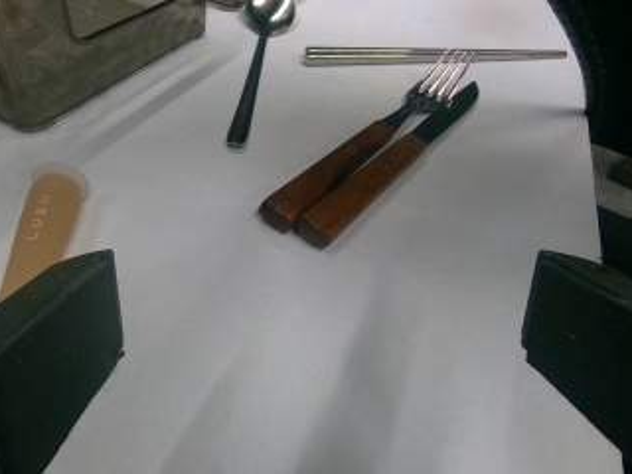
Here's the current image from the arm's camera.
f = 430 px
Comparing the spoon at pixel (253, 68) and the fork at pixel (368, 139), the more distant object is the spoon.
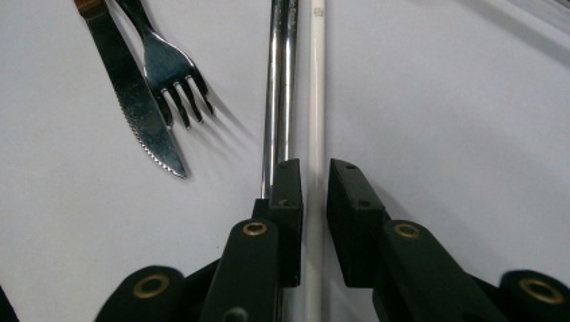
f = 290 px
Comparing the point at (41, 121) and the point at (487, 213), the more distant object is the point at (41, 121).
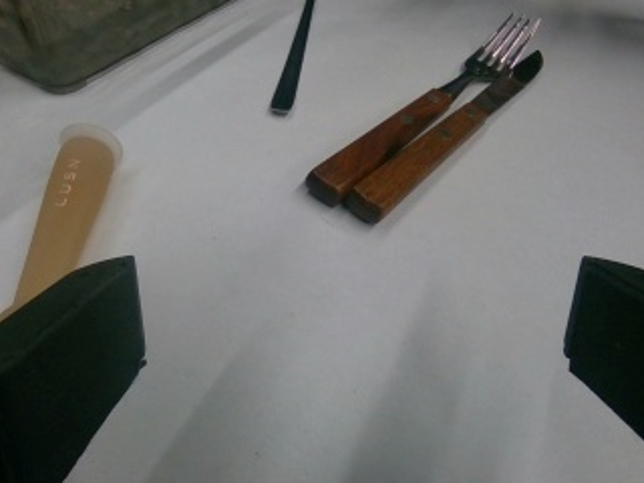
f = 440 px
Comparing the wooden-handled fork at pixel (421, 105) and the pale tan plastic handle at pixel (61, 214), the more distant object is the wooden-handled fork.
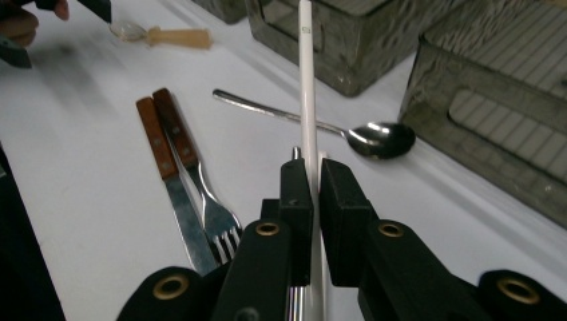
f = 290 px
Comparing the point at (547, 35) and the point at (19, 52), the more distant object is the point at (547, 35).
